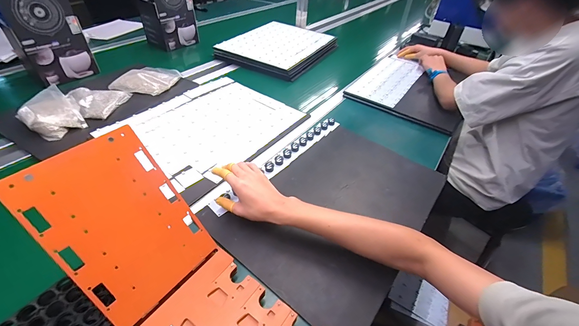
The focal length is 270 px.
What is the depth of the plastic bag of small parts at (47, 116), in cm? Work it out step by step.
Endpoints: (46, 88), (87, 127)
Actual size ≈ 14.8 cm
Apparent size = √((87 − 46)² + (127 − 88)²) = 57 px
Distance = focal length × actual size ÷ apparent size = 270 × 14.8 ÷ 57 = 70.1 cm
